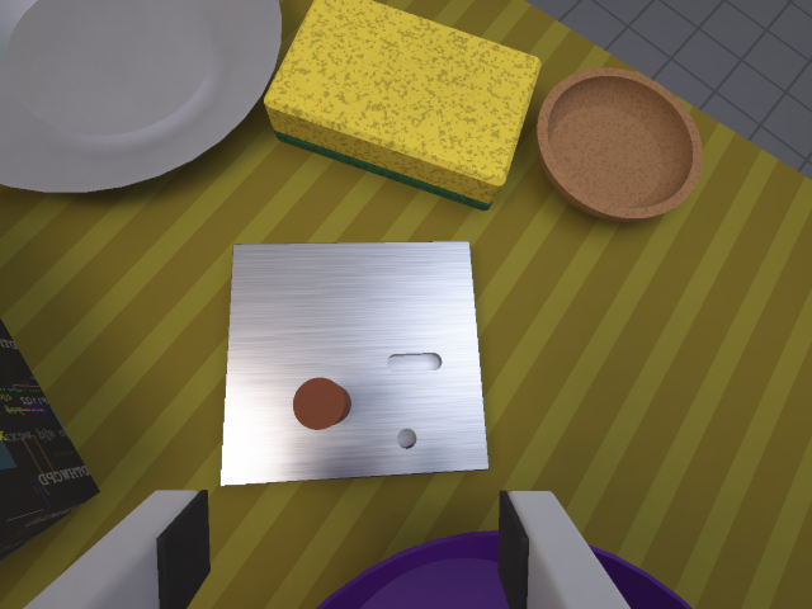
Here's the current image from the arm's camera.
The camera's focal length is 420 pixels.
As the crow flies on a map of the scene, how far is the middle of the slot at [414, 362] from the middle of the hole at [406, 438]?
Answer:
approximately 27 mm
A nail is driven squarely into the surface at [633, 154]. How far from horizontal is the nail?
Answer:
approximately 90 deg
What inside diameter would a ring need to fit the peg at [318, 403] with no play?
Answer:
approximately 14 mm
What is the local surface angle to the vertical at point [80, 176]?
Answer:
approximately 70 deg
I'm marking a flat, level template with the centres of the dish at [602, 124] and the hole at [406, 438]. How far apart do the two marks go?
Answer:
approximately 154 mm
